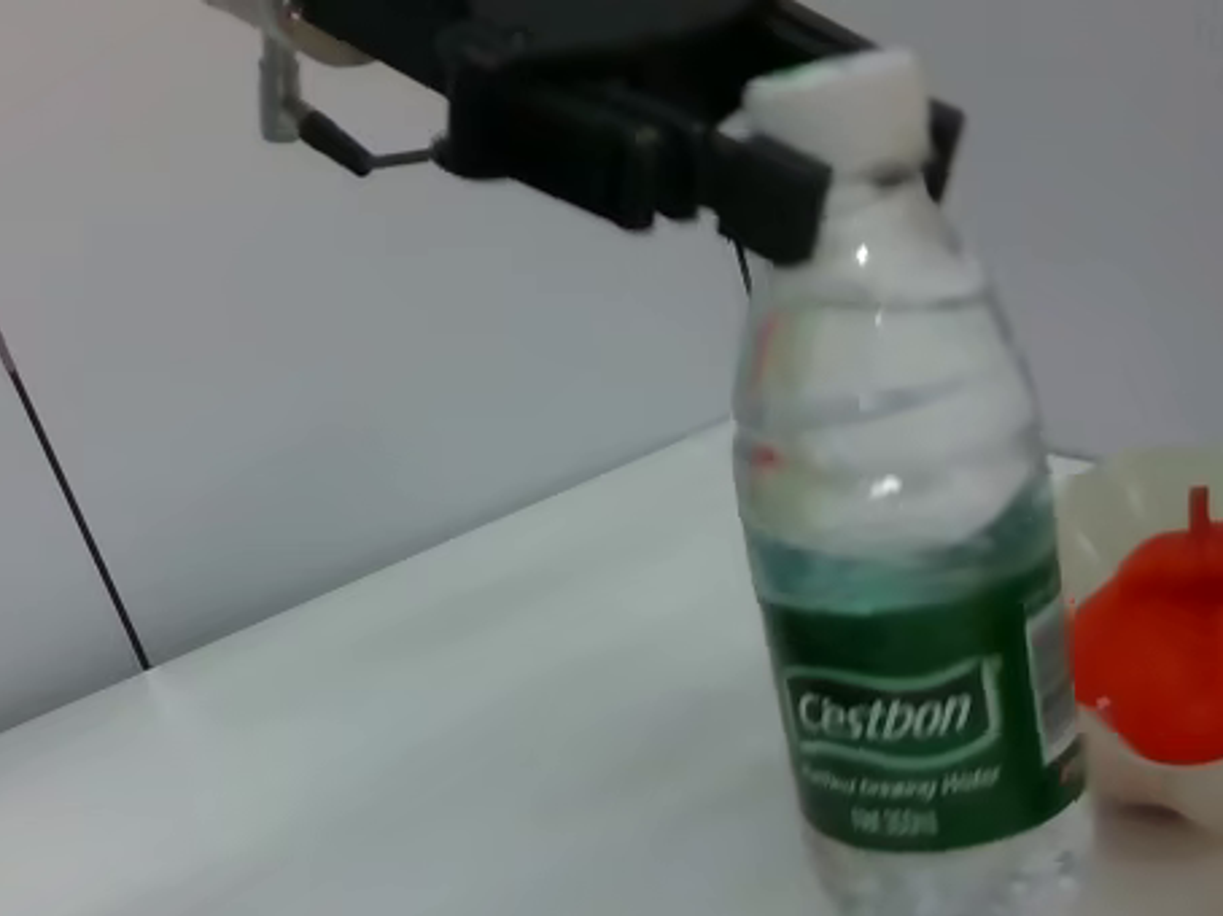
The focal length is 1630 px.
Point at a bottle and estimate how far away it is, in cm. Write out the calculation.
Location: (895, 491)
Edge pixels: (748, 536), (1047, 484)
Apparent size = √((1047 - 748)² + (536 - 484)²) = 303 px
Physical size ≈ 6.4 cm
Depth = focal length · physical size / apparent size = 1630 · 6.4 / 303 = 34.4 cm
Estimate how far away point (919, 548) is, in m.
0.339
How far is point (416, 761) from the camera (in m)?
0.678
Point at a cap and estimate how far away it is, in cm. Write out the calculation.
Location: (852, 109)
Edge pixels: (755, 128), (929, 105)
Apparent size = √((929 - 755)² + (128 - 105)²) = 176 px
Physical size ≈ 3.5 cm
Depth = focal length · physical size / apparent size = 1630 · 3.5 / 176 = 32.4 cm
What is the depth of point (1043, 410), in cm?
76.7
